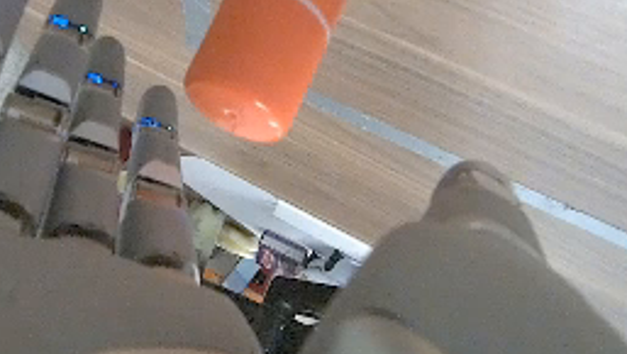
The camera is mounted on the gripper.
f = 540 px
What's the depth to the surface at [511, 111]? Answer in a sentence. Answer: In this image, the depth of the surface at [511, 111] is roughly 27.5 centimetres.
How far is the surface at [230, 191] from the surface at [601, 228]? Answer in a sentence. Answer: The vector from the surface at [230, 191] to the surface at [601, 228] has a length of 58.4 centimetres.
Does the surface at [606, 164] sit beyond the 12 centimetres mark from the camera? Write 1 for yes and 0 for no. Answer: 1
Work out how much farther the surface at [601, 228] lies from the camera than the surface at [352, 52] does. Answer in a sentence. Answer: Behind the surface at [352, 52], at a greater camera distance, sits the surface at [601, 228], by 6.4 centimetres.
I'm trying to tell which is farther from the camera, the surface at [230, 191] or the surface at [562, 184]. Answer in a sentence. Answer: In terms of distance to the camera, between the surface at [230, 191] and the surface at [562, 184] the larger belongs to the surface at [230, 191].
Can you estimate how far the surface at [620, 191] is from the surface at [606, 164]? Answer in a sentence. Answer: Taking depth into account, the surface at [606, 164] and the surface at [620, 191] are 2.4 centimetres apart.
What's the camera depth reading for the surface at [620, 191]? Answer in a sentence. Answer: The z-distance from the camera to the surface at [620, 191] is 30.0 centimetres.
